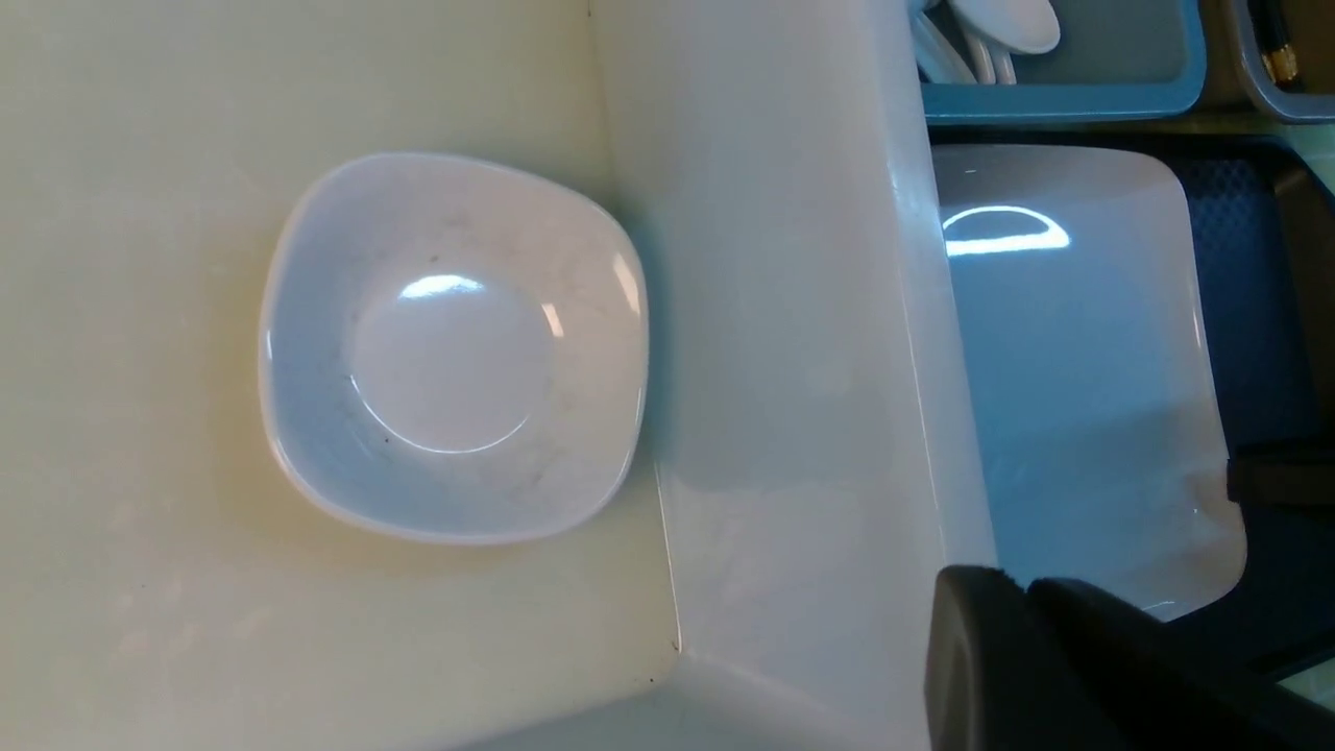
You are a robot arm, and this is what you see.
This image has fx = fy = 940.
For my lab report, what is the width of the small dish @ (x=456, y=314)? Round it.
About 13 cm.
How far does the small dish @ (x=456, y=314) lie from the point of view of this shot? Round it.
The camera is 33 cm from the small dish @ (x=456, y=314).
